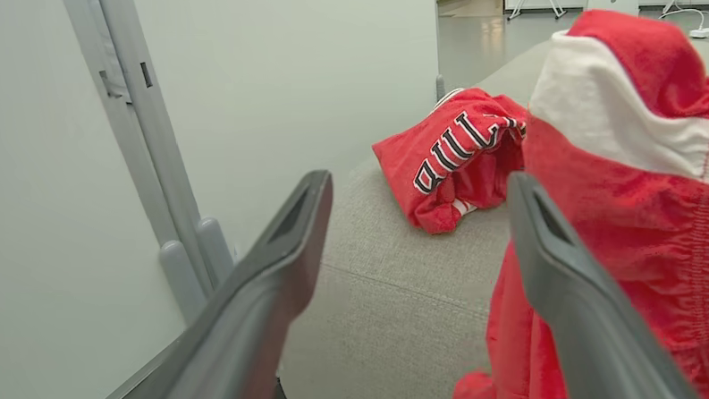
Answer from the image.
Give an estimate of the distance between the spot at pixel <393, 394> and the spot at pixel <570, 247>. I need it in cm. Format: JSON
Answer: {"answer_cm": 36.3}
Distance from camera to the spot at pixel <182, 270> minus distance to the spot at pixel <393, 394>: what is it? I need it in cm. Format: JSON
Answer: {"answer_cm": 31.3}
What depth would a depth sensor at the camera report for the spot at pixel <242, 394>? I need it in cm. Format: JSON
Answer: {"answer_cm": 6.5}
